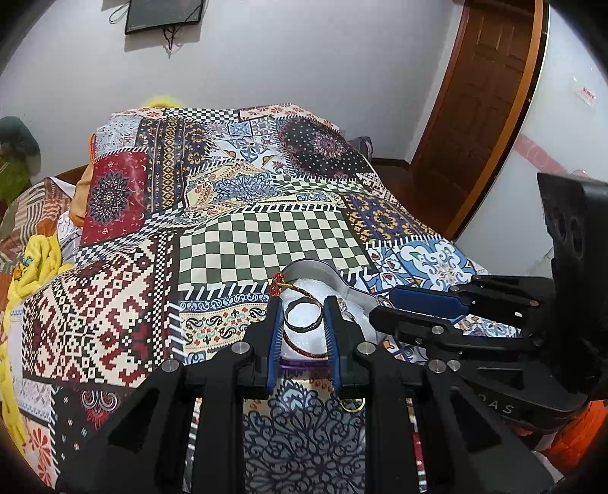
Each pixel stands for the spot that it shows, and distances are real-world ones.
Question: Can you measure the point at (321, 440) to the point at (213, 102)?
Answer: 57.3 inches

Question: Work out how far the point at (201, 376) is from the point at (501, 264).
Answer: 50.9 inches

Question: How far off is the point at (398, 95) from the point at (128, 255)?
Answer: 79.5 inches

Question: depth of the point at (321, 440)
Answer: 4.5 inches

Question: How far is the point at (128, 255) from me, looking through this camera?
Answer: 7.5 inches

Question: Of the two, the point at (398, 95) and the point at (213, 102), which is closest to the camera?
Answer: the point at (213, 102)

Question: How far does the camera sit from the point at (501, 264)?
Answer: 33.9 inches

